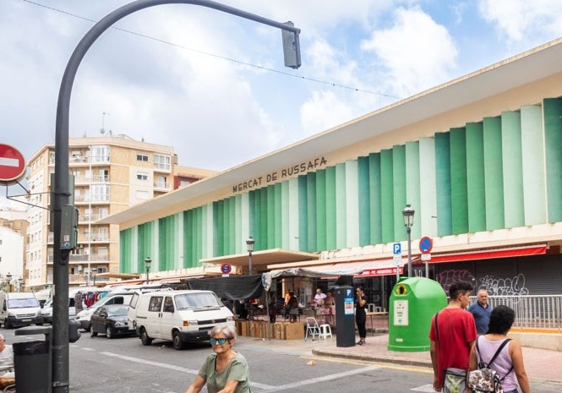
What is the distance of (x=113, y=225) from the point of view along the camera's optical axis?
75078 mm

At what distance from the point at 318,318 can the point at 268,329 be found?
6.72ft

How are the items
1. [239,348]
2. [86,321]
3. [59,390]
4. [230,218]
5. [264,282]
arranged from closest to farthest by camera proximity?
[59,390]
[239,348]
[264,282]
[86,321]
[230,218]

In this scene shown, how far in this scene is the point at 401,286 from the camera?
13333 mm

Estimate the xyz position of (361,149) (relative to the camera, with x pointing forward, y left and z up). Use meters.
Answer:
(29.37, -4.43, 2.52)

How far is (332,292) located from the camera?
969 inches

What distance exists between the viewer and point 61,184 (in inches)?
288

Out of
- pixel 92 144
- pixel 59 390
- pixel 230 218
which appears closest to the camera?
pixel 59 390

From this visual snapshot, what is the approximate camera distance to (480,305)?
936cm

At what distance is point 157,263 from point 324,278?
1075 inches

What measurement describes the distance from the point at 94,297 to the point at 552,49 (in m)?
36.5

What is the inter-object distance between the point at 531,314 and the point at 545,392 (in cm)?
571

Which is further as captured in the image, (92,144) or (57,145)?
(92,144)

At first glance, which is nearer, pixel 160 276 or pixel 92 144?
pixel 160 276

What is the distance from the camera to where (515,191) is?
69.1 feet

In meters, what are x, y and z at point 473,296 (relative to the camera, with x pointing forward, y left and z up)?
(19.32, -7.24, -3.74)

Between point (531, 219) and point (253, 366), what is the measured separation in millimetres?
13242

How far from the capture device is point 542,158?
20481 mm

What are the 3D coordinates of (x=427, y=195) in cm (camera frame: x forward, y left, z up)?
(2490, -691, 2)

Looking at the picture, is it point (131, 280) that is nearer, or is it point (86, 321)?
point (86, 321)

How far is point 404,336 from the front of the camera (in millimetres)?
12985

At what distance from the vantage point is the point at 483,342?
14.5 ft

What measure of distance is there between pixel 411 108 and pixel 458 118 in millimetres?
2186
